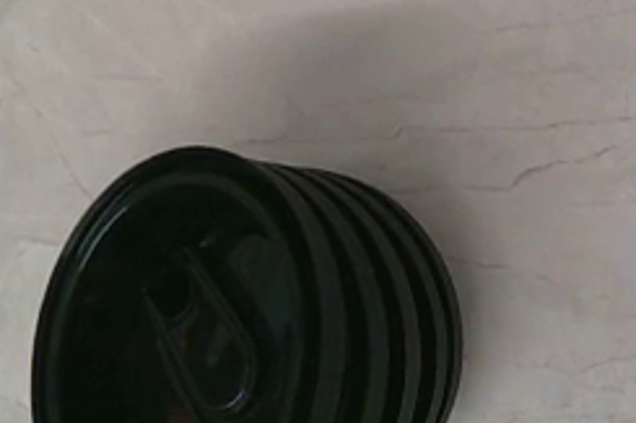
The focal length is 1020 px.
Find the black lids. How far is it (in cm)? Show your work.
Pixel: (242, 356)
Opposite edges: (31, 384), (458, 310)
Size in pixels = √((458 − 31)² + (384 − 310)²) = 433 px
Real size ≈ 10.3 cm
Depth = focal length × real size / size in pixels = 1020 × 10.3 / 433 = 24.3 cm
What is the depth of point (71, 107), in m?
0.315
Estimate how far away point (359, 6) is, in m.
0.286
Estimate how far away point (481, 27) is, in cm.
27.4
